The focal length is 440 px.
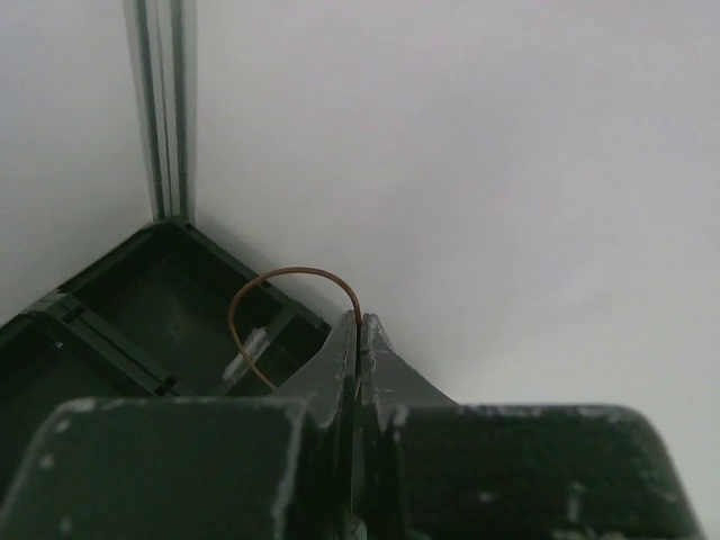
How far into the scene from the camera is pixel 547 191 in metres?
0.236

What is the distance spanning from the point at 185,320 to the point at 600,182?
1.218 ft

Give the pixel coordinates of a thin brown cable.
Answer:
(281, 272)

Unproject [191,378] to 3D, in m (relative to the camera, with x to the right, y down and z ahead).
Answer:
(-0.156, 0.095, 0.397)

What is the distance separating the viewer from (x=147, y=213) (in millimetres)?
411

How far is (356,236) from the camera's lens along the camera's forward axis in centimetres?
33.7

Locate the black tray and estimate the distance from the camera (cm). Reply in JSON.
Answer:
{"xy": [134, 304], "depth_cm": 41.9}

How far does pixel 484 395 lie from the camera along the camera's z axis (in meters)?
0.384

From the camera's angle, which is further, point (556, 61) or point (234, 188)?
point (234, 188)

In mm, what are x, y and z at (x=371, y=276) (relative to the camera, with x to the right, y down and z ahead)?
(6, 2, 359)

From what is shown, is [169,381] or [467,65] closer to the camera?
[467,65]

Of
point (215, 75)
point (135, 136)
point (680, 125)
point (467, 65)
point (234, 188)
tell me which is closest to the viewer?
point (680, 125)

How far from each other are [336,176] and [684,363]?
0.812 ft

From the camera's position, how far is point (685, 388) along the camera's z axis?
27.1 centimetres

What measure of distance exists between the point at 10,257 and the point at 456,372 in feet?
1.157

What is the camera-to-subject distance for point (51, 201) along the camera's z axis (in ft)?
1.000

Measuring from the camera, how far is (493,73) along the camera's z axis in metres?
0.212

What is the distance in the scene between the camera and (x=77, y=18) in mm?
240

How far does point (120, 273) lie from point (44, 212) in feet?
0.362
